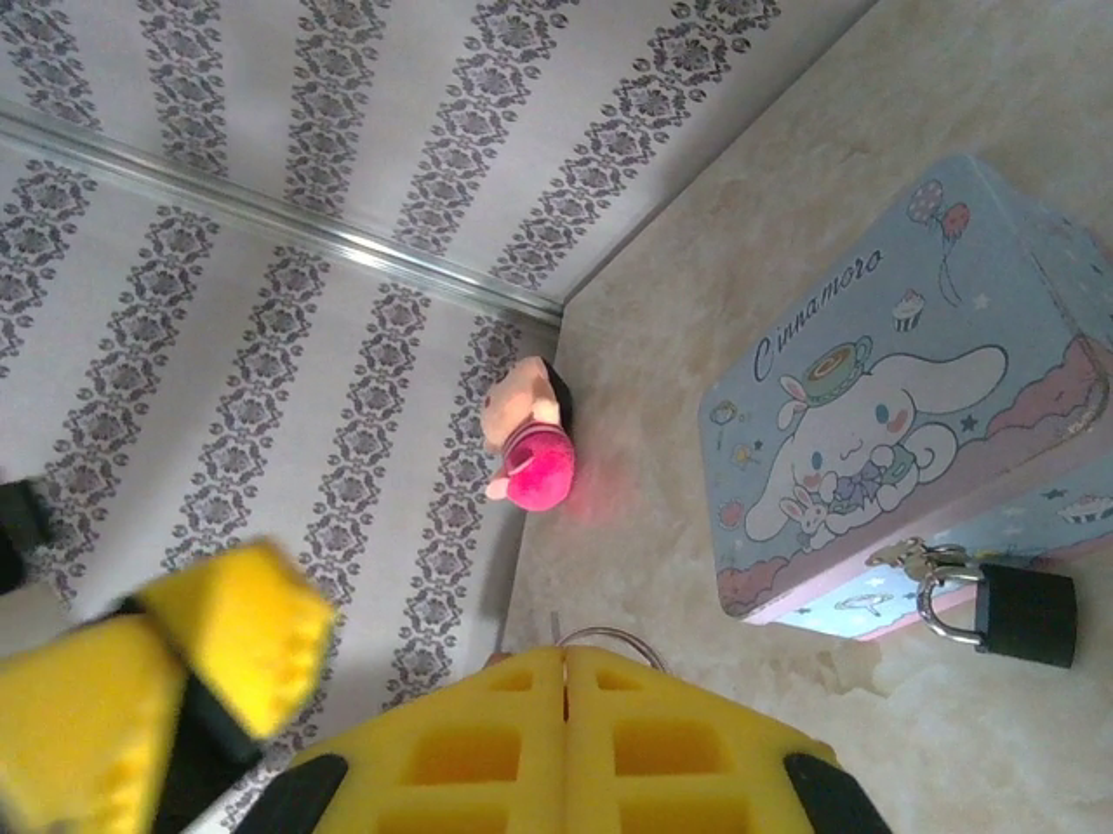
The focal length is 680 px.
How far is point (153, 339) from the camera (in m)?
0.772
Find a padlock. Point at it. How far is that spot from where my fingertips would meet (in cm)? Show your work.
Where the fingertips would meet: at (567, 674), depth ≈ 9.4 cm
Padlock: at (1026, 608), depth ≈ 23.5 cm
Ahead = object depth - fingertip depth = 23.5 - 9.4 = 14.1 cm
Right of the fingertips ≈ 16.2 cm
Down from the fingertips ≈ 3.2 cm
Distance = √(ahead² + right² + down²) = √(14.1² + 16.2² + 3.2²) = 21.7 cm
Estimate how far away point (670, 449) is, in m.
0.543
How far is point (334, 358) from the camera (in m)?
0.850
